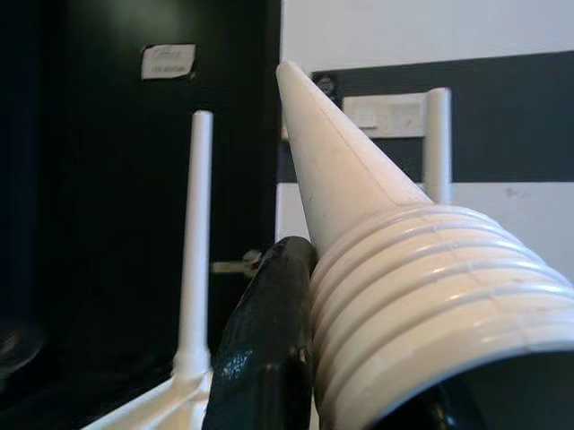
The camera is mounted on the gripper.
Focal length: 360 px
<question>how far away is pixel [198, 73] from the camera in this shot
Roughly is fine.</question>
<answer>36in</answer>
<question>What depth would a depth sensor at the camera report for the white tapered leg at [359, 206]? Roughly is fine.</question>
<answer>3in</answer>
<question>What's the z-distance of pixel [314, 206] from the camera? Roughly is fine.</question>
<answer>4in</answer>
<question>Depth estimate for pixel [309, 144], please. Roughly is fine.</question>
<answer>4in</answer>
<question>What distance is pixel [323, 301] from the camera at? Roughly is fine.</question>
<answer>3in</answer>
